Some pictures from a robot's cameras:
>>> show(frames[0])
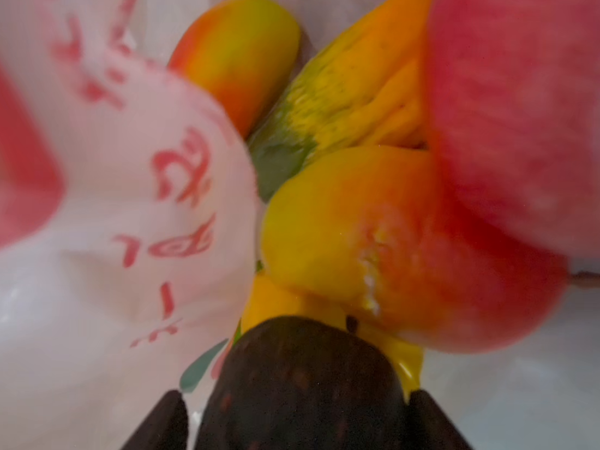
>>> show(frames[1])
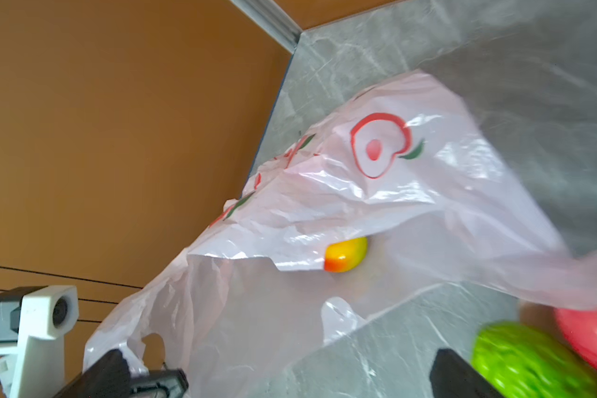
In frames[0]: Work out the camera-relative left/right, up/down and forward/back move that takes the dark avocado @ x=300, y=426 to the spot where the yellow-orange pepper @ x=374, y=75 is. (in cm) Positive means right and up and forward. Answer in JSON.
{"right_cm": 2.1, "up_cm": 7.4, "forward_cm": 3.4}
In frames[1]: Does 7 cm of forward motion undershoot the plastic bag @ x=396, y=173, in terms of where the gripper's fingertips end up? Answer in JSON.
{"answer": true}
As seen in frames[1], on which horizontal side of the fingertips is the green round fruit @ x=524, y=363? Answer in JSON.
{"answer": "right"}
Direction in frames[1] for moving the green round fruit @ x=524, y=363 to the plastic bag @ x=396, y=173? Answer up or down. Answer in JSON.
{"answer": "up"}
